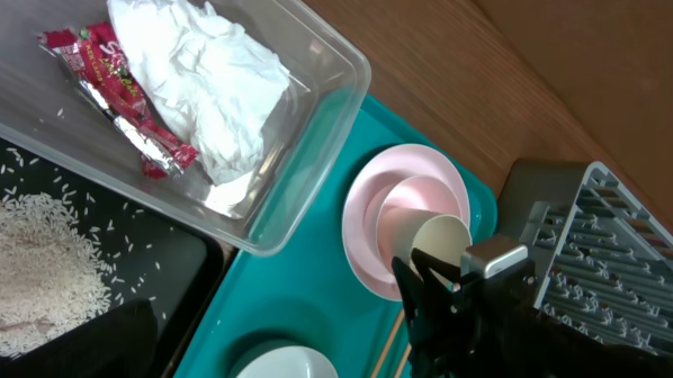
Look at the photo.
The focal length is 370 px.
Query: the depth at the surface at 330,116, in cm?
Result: Roughly 33.3 centimetres.
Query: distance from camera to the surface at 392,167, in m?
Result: Approximately 0.429 metres.
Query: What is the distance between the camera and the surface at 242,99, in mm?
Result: I'd say 339 millimetres.
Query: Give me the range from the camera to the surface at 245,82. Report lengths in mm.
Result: Somewhere near 338 millimetres.
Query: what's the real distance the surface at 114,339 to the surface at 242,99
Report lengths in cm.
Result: approx 28.9 centimetres
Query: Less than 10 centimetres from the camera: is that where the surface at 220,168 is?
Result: No
